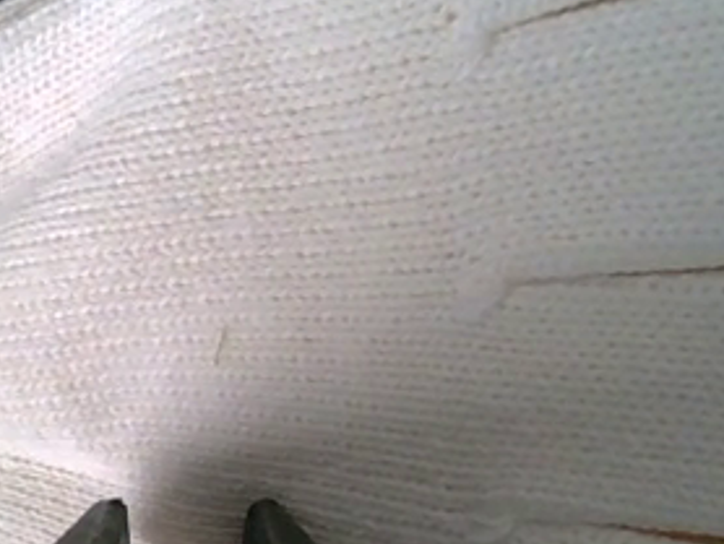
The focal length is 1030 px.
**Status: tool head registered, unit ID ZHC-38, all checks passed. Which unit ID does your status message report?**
The unit ID is ZHC-38.

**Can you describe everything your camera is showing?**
A pale, whitish knitted fabric fills almost the whole view, with a soft shadow across the lower part. Thin brown lines run in from the right side, and there is a small thin fleck left of centre. Two dark tips, probably my gripper's fingers, show at the bottom edge.

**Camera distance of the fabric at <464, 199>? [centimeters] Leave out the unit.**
13

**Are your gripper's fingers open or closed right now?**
They look open.

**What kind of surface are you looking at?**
Pale knitted fabric

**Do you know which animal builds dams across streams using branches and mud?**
The beaver

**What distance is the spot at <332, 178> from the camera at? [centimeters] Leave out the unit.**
14

